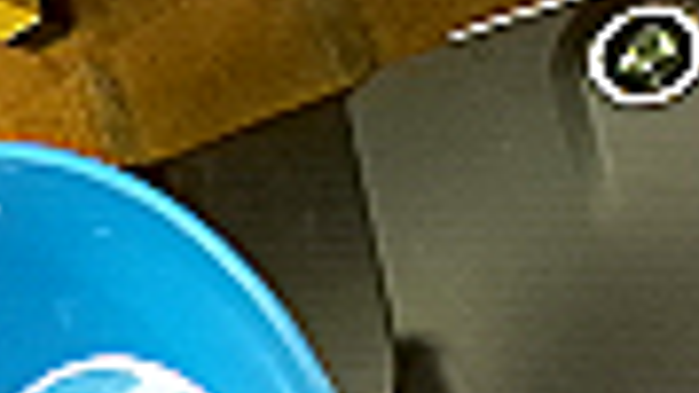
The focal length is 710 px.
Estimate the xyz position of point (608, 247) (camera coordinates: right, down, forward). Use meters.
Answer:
(0.140, 0.029, 0.415)

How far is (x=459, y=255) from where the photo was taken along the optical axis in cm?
44.1

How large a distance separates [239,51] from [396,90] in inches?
15.67

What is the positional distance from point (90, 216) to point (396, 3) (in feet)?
2.152

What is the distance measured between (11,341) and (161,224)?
7.0 cm

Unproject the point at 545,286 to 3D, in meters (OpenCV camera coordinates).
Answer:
(0.110, 0.052, 0.421)

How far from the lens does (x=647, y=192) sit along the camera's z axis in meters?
0.412

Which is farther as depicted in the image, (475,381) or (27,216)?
(475,381)

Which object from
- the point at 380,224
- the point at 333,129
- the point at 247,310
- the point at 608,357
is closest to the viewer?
the point at 247,310

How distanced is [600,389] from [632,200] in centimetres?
10.4

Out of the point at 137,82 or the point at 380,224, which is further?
the point at 137,82

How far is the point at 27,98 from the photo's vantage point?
938 millimetres

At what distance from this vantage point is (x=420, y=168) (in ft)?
1.505

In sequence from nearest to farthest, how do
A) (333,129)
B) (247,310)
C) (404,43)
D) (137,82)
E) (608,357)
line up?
(247,310), (608,357), (333,129), (404,43), (137,82)

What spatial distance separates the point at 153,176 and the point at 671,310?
40.4cm

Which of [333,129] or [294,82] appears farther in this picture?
[294,82]

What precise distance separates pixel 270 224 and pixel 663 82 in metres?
0.266

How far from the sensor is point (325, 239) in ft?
1.677

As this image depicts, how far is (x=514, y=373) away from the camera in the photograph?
418mm

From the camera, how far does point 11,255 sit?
162 mm

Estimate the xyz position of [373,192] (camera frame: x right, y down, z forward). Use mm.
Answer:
(14, -2, 467)

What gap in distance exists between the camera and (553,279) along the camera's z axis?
0.421 meters

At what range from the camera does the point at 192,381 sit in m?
0.175
